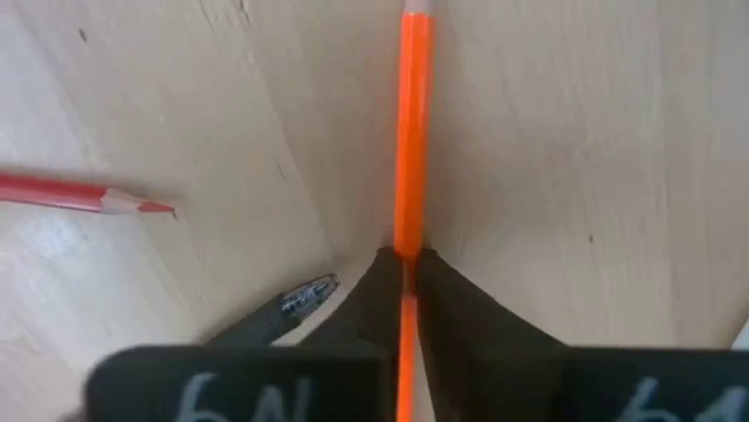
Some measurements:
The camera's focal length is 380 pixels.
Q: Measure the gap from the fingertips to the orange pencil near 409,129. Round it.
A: 4 cm
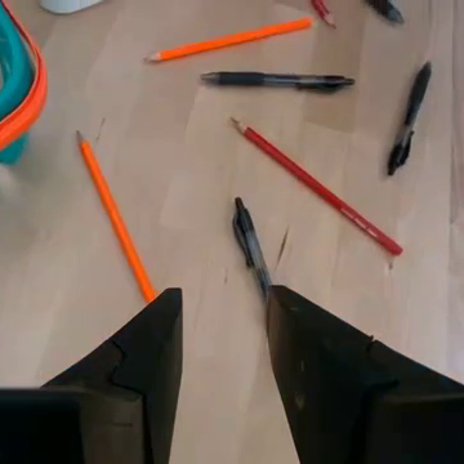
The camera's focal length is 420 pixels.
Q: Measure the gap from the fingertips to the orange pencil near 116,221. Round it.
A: 21 cm
